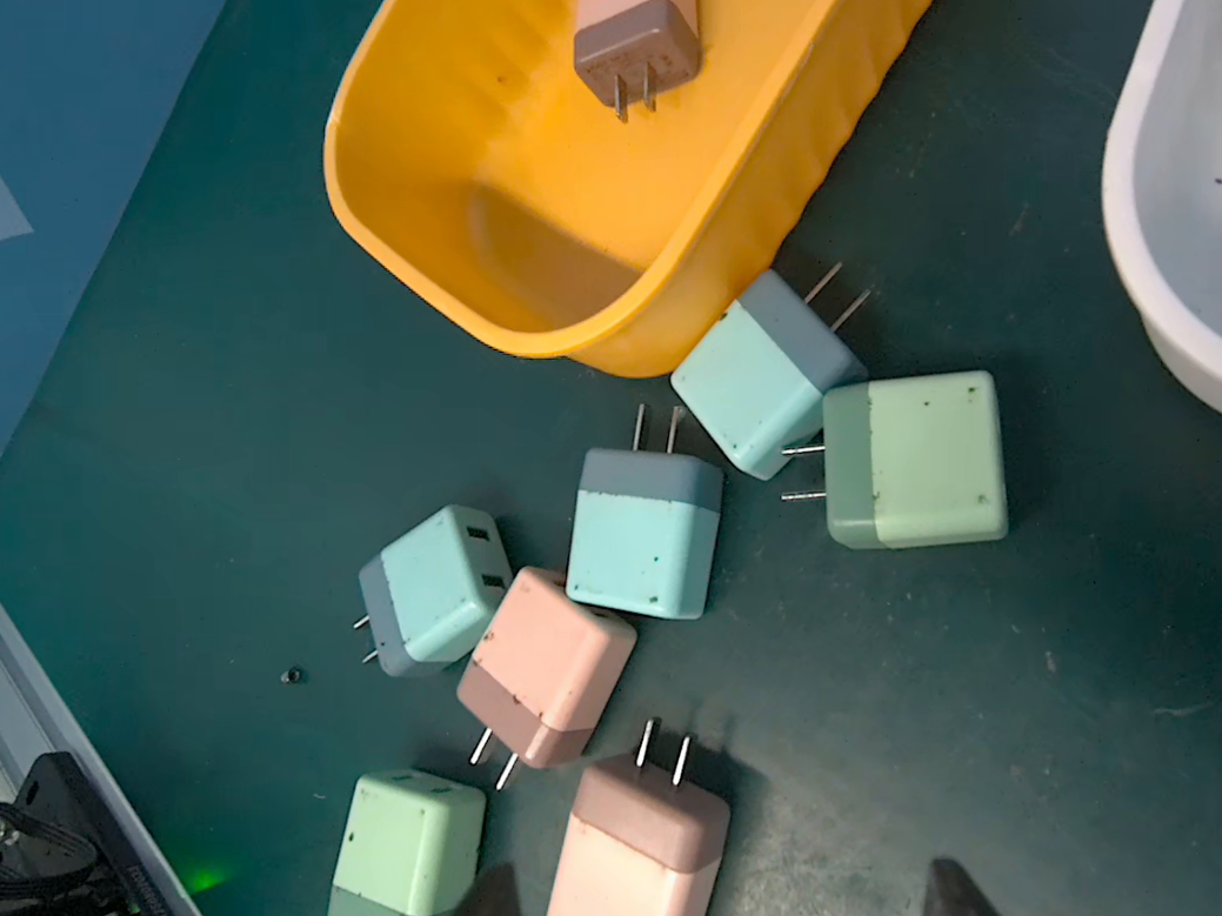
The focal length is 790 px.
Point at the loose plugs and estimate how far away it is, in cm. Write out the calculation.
Pixel: (645, 536)
Edges: (576, 498), (718, 519)
Apparent size = √((718 − 576)² + (519 − 498)²) = 144 px
Physical size ≈ 4.5 cm
Depth = focal length × physical size / apparent size = 790 × 4.5 / 144 = 24.7 cm
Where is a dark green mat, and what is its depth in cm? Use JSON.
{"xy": [1161, 723], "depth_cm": 19.7}
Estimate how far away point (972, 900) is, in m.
0.089
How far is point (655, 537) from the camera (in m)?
0.237
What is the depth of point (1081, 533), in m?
0.214
